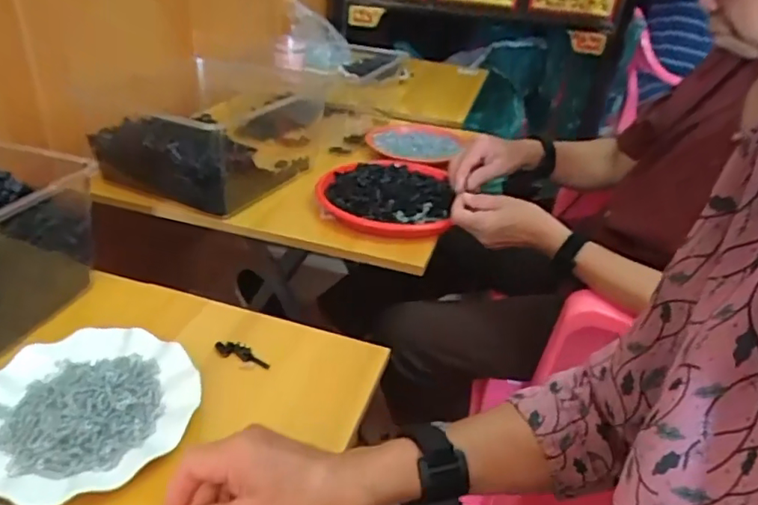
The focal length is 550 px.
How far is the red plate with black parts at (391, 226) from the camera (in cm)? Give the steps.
Edges: (318, 181), (445, 181)
Actual span: about 19.7 cm
Span in pixels = 445 - 318 = 127 px
Depth = focal length * actual span / span in pixels = 550 * 19.7 / 127 = 85.3 cm
